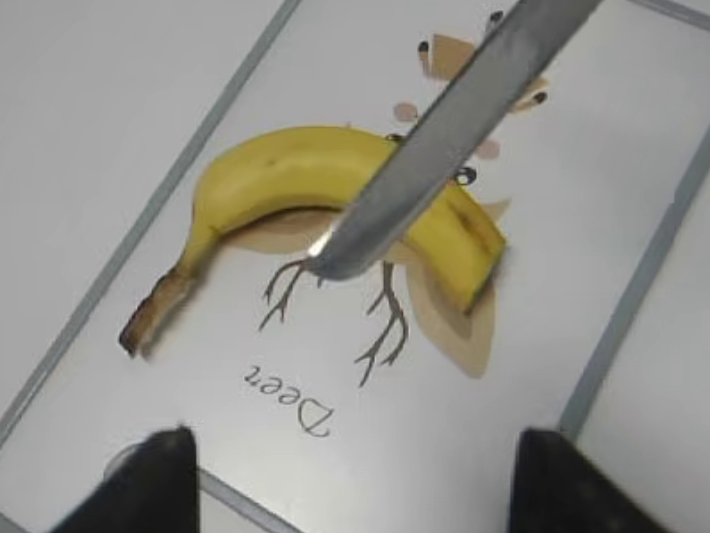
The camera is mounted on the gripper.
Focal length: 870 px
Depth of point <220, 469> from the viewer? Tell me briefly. It's roughly 38.1 centimetres from the lens.
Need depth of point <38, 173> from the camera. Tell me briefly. About 43.9 centimetres.
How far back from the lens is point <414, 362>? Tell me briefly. Somewhere near 38.3 centimetres.
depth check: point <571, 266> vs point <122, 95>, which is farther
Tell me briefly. Point <122, 95> is farther.
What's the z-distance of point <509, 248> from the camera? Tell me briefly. Somewhere near 39.3 centimetres.
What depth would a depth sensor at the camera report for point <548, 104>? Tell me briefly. 41.1 centimetres or so.
